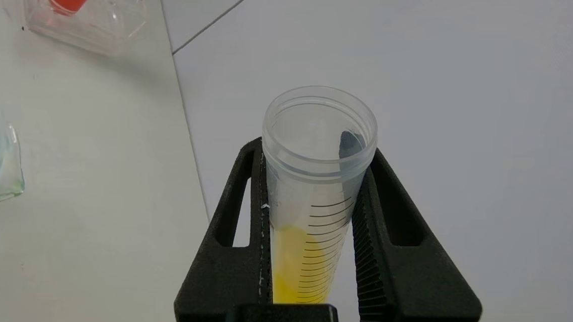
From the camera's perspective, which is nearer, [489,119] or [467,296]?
[467,296]

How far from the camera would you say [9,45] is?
0.888 feet

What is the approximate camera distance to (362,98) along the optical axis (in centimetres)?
30.8

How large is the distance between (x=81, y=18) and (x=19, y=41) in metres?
0.055

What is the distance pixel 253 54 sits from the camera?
0.374 meters

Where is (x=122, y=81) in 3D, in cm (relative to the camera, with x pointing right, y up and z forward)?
(-18.5, 9.0, 36.4)

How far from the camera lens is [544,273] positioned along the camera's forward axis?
9.29 inches

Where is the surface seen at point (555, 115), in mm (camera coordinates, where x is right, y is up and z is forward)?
(194, 33, 237)

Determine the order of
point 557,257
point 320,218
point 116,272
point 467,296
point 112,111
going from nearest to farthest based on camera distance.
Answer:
point 467,296
point 320,218
point 557,257
point 116,272
point 112,111

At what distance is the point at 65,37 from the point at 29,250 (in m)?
0.205

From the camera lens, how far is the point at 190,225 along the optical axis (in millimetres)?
368

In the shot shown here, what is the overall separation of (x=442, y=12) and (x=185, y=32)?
31.6 cm

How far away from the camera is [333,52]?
1.062 feet

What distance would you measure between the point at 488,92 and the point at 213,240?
0.854 feet

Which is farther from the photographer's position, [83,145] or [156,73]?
[156,73]

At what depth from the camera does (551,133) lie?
0.238 m

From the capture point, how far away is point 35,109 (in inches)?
10.73

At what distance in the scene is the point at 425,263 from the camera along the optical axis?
7.7 centimetres

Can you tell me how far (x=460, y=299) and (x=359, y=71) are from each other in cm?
26.9

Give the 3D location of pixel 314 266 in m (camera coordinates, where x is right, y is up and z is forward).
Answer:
(0.011, -0.042, 0.129)

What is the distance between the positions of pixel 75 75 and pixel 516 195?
40.2 centimetres

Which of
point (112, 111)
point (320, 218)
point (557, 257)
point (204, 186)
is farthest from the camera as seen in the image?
point (204, 186)

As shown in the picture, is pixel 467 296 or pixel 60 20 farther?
pixel 60 20
